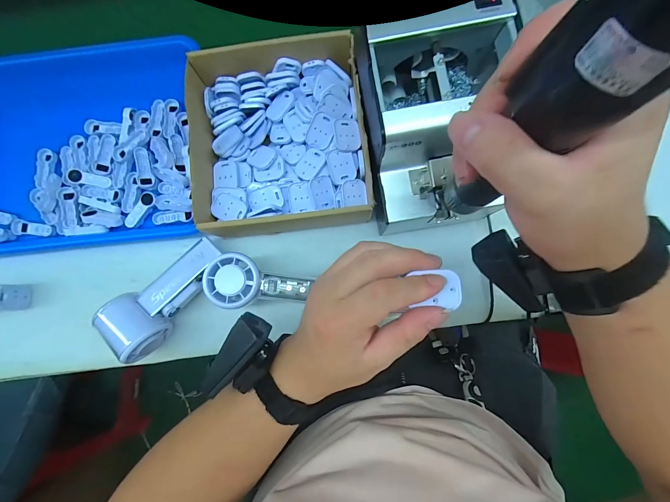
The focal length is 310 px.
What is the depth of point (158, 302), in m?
0.322
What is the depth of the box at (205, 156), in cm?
35.3
